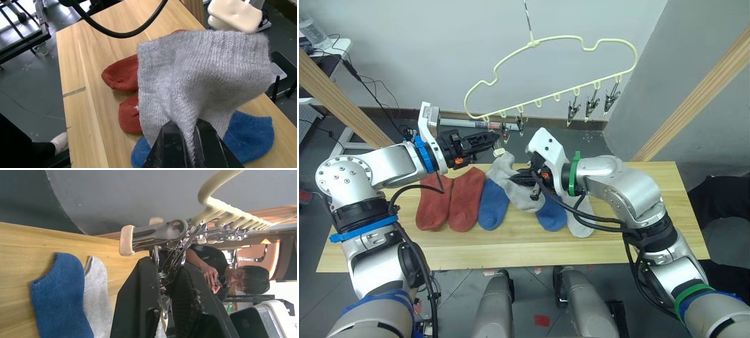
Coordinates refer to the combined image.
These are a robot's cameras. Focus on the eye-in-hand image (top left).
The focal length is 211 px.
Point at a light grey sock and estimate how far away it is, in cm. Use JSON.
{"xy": [203, 76], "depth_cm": 8.3}
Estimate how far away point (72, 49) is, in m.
0.44
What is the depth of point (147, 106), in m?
0.11
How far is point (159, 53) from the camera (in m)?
0.10
